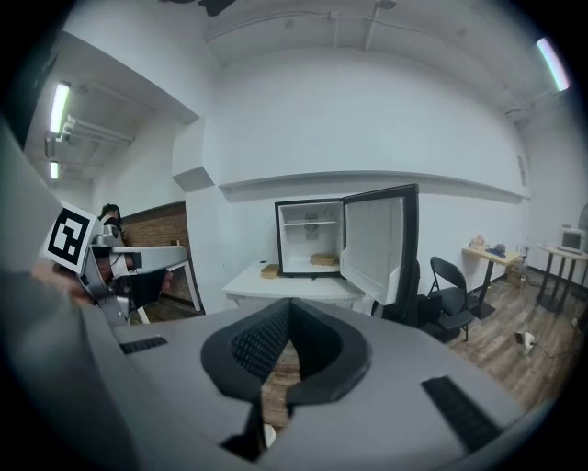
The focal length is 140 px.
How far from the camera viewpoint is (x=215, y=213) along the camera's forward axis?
116.0 cm

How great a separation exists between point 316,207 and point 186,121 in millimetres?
1479

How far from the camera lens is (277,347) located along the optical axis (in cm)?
8.2

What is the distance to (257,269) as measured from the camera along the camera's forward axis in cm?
109.4

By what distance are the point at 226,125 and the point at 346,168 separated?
116.6cm

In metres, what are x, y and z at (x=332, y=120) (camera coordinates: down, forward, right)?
(-0.922, 0.943, 0.319)

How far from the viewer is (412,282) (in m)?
0.364

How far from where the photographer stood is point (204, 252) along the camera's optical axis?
123.0 centimetres

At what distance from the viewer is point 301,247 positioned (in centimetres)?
105.7

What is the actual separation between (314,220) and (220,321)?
97.8cm

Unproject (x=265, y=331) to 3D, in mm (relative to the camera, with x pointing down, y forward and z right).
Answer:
(60, 73, -17)

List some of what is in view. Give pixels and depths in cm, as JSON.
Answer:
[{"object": "container", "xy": [322, 260], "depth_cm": 92.8}]

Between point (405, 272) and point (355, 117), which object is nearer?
point (405, 272)

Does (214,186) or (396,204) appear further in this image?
(214,186)

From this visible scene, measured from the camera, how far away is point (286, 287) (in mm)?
781

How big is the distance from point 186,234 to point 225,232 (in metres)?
0.728

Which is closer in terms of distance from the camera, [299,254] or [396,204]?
[396,204]

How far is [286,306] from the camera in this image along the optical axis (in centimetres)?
9.7
